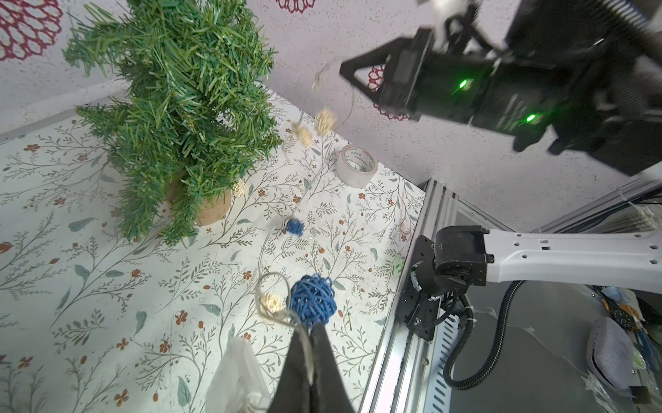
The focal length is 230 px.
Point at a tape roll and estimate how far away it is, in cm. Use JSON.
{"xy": [357, 175], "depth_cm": 53.0}
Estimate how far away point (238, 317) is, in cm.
34.8
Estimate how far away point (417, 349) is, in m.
0.39
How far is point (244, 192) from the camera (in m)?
0.47
